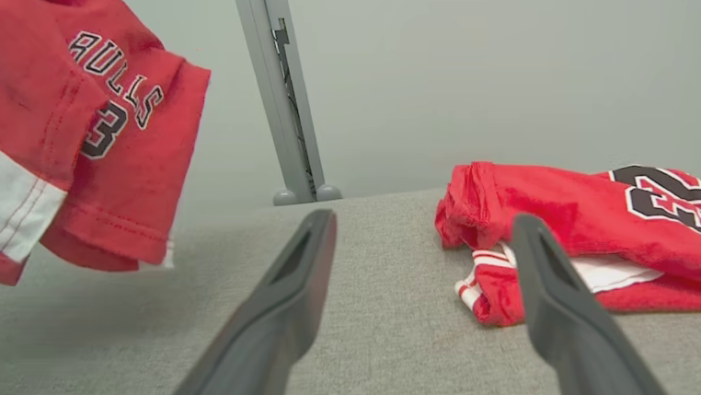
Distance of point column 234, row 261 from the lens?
about 0.367 metres
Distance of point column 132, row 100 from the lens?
about 0.271 metres
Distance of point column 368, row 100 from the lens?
about 0.673 metres
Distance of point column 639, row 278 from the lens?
about 0.249 metres
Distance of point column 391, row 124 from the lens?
about 0.686 metres
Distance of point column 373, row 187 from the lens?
about 0.743 metres
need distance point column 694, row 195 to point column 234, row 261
about 0.352 metres
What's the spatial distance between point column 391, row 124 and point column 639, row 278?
about 0.479 metres
